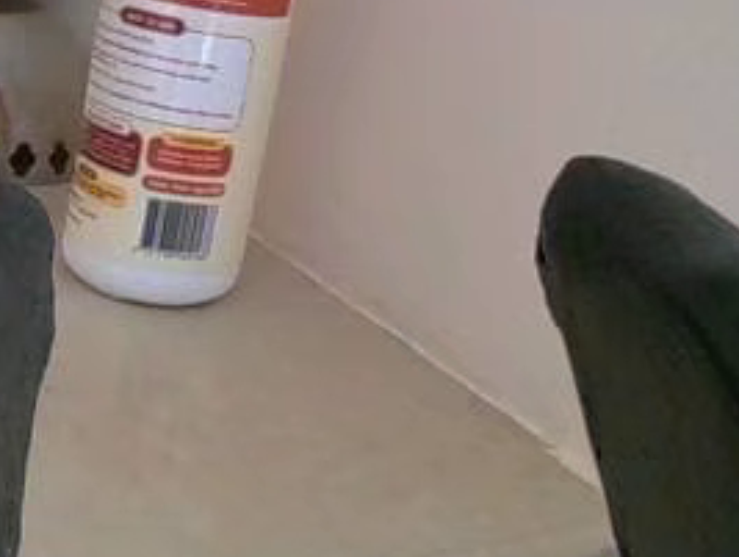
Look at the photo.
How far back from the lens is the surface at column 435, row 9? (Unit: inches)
It's 11.9 inches away.
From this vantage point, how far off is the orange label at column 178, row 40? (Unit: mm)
It's roughly 271 millimeters from the lens.
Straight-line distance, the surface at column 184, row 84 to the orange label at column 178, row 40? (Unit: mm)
Straight line: 11 millimeters.
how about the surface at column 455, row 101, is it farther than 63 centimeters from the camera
no
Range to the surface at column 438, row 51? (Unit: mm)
302 millimeters or so.
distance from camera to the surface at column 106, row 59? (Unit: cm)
About 28.1 centimeters from the camera.
